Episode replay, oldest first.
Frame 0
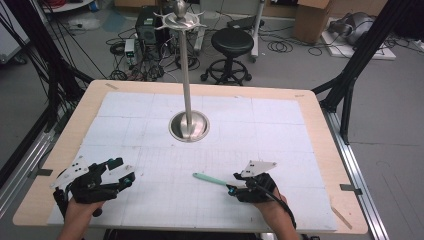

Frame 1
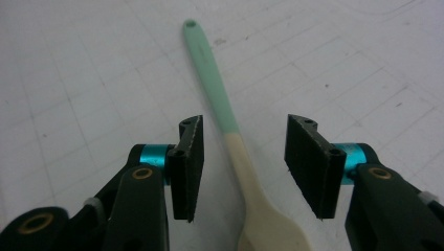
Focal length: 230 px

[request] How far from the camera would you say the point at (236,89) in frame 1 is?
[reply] 151 mm.
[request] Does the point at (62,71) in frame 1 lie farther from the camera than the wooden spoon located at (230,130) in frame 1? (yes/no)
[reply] Yes.
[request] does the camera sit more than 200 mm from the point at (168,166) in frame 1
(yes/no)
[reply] No.
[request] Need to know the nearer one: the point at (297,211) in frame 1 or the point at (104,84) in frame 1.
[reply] The point at (297,211) in frame 1.
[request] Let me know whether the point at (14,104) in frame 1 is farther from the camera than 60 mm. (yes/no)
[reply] Yes.
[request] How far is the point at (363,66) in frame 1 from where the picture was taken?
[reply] 159 mm.
